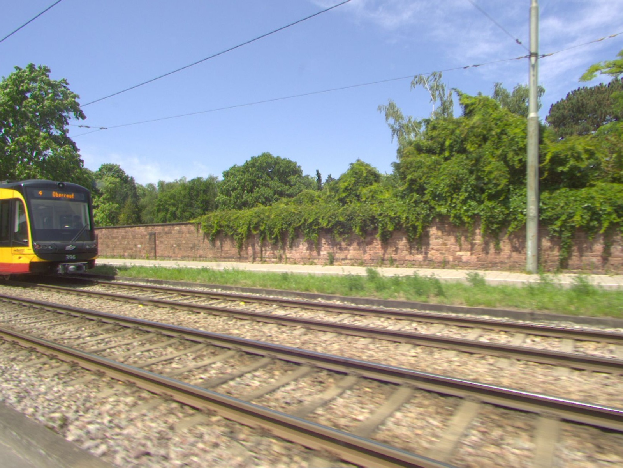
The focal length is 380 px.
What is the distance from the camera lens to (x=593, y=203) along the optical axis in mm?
11109

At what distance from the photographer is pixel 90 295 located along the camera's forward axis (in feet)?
36.5

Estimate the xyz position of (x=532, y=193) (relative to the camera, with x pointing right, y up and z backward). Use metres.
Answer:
(7.04, 1.25, -11.76)

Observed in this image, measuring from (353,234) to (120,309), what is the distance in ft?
30.9

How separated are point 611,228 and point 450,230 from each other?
4.82 meters

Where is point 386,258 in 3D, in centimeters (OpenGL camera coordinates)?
(303, -93, -1518)

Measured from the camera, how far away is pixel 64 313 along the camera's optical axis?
331 inches

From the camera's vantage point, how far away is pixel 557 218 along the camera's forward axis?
11847mm

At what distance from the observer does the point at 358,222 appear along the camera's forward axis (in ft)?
50.7

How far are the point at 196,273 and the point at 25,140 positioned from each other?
28950mm

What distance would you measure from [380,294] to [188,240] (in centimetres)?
1580

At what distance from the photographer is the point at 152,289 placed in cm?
1202

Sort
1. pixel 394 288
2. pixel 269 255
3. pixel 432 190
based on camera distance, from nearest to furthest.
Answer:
1. pixel 394 288
2. pixel 432 190
3. pixel 269 255

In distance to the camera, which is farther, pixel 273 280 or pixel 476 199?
pixel 476 199

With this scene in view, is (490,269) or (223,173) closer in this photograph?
(490,269)

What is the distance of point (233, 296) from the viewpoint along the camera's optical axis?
9959mm

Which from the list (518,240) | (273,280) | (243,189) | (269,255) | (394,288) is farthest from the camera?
(243,189)

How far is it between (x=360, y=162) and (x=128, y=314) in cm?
1160

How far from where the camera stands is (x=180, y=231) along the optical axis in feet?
73.7

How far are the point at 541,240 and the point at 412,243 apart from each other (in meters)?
4.39

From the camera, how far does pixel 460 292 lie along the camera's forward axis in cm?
860

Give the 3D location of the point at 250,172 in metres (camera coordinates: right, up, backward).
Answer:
(-11.47, 11.16, -73.56)

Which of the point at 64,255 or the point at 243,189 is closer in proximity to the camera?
the point at 64,255
